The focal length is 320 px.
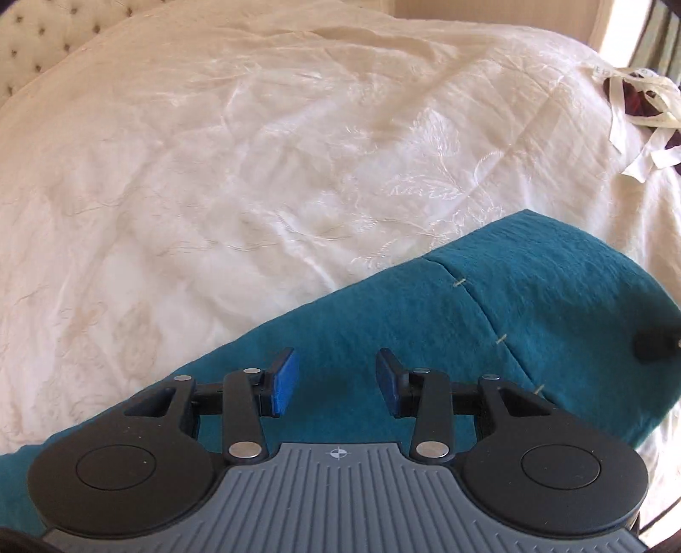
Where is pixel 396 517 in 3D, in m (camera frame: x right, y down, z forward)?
(0.010, 0.041, 0.045)

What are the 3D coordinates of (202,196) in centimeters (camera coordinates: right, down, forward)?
(-12.8, -8.4, 27.2)

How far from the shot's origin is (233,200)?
10.47 inches

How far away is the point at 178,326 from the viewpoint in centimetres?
20.8

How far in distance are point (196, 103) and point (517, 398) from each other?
1.629 ft

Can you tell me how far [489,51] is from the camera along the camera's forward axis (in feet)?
0.964

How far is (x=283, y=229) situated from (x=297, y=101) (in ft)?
0.681

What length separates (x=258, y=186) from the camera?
273 mm

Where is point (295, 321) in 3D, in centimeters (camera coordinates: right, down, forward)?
(-2.5, 2.1, 18.5)

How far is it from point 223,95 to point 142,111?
0.163 m

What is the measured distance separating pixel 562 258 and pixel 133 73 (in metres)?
0.901

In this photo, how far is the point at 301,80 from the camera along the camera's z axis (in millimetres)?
373

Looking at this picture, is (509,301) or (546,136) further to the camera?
(546,136)

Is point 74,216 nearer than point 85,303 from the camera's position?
No

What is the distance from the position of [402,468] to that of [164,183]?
1.102 ft

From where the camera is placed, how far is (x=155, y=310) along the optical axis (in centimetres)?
21.4

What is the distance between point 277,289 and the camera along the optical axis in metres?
0.220

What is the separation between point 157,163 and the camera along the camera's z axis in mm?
308

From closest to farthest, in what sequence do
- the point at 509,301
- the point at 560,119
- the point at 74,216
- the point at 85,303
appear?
the point at 509,301 → the point at 85,303 → the point at 560,119 → the point at 74,216

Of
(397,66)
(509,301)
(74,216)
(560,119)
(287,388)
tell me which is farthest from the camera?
(397,66)

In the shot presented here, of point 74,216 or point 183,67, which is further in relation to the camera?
point 183,67

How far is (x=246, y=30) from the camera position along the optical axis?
56.6 centimetres

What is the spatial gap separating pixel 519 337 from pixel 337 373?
4.09 inches
